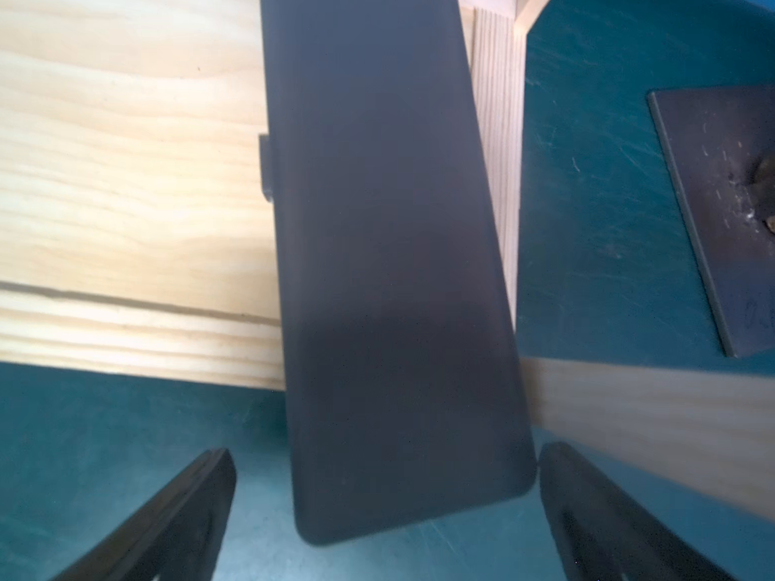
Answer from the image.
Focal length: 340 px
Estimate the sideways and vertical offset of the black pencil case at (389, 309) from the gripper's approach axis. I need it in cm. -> To line the gripper up with the black pencil case at (389, 309) in its own frame, it should move 0.2 centimetres to the right and 3.4 centimetres up.
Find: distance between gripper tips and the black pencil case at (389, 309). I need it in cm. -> Measured at the fingertips, my distance to the black pencil case at (389, 309) is 4.4 centimetres.
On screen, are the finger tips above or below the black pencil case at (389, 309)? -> The finger tips appear below the black pencil case at (389, 309) in the picture.
